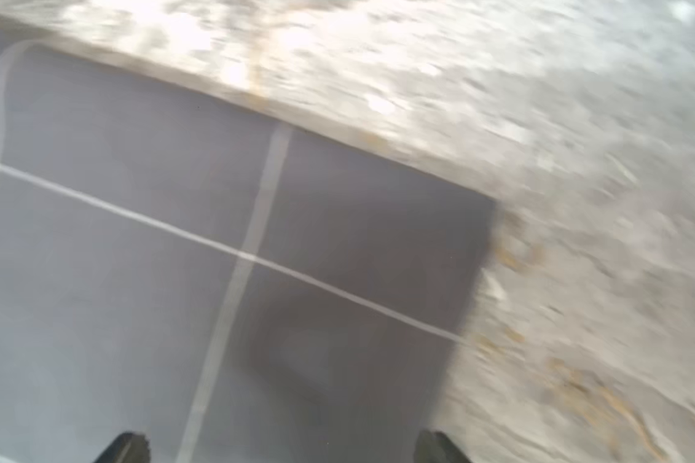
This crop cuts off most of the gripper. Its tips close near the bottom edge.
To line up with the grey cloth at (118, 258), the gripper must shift left.
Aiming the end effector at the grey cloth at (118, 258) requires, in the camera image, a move up.
